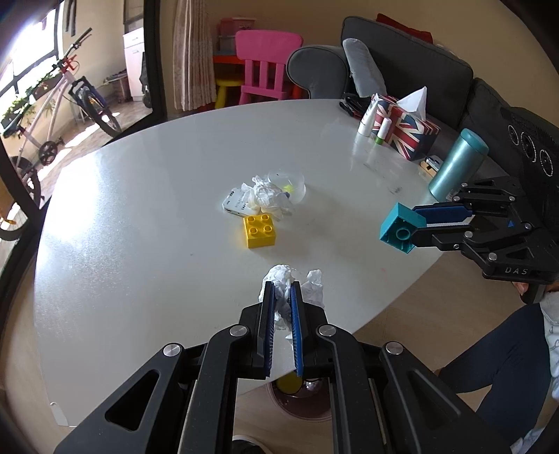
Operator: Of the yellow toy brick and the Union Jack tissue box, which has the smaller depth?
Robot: The yellow toy brick.
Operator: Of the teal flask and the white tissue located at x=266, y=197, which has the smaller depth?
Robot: The white tissue.
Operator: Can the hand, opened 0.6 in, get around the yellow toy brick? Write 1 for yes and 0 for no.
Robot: 0
